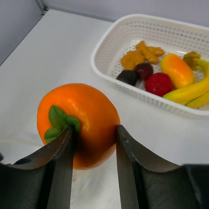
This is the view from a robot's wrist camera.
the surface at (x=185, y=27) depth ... 0.458 metres
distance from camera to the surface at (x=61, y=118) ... 0.138 metres
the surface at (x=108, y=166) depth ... 0.412 metres
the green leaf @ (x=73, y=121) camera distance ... 0.134 metres
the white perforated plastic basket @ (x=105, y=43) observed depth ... 0.497 metres
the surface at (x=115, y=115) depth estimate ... 0.150 metres
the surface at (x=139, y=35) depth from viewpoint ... 0.548 metres
